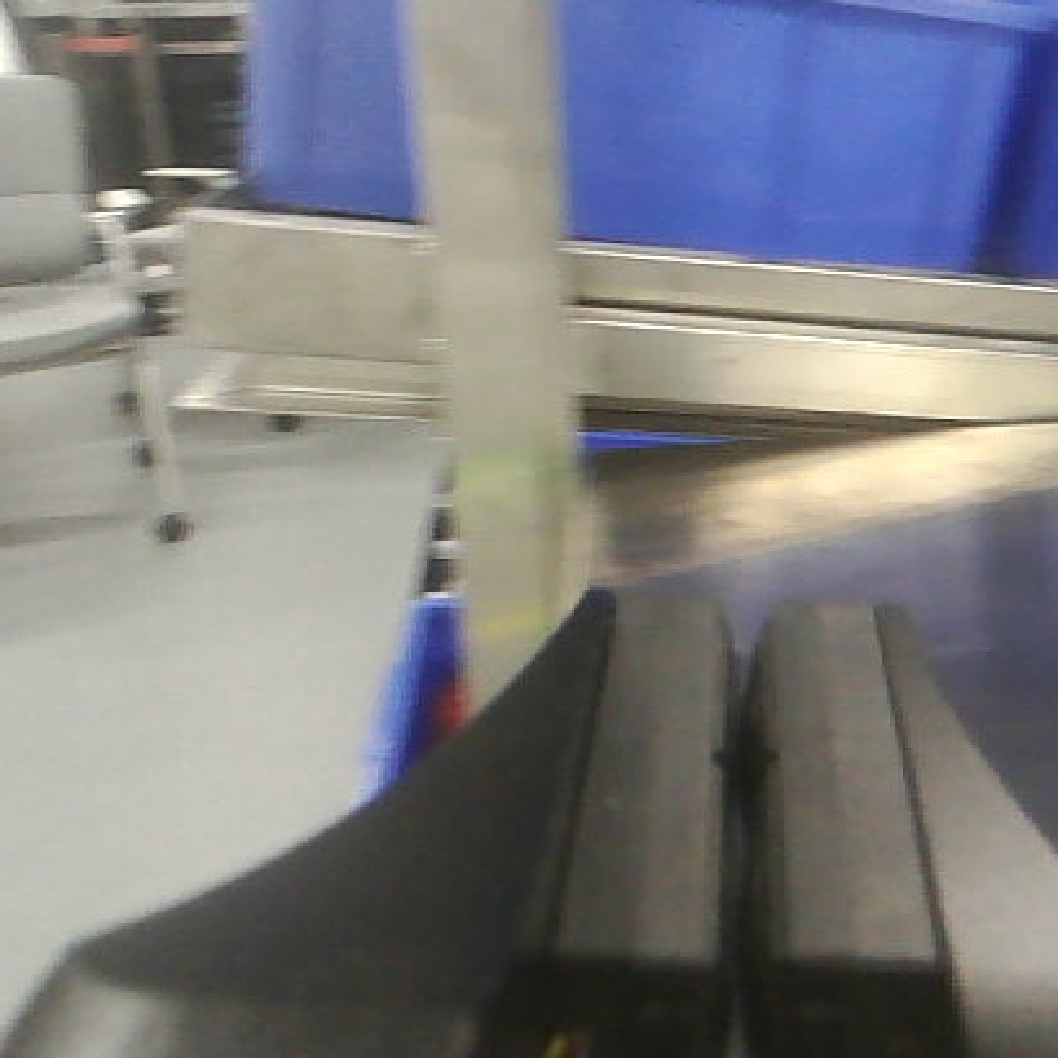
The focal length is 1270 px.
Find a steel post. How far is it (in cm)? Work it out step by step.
Location: (490, 203)
Endpoints: (435, 265), (564, 256)
Apparent size = √((564 − 435)² + (265 − 256)²) = 129 px
Physical size ≈ 5.6 cm
Depth = focal length × physical size ÷ apparent size = 1270 × 5.6 ÷ 129 = 55.1 cm
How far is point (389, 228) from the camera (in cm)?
63.5
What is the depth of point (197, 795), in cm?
169.8
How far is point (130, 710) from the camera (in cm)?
188.4
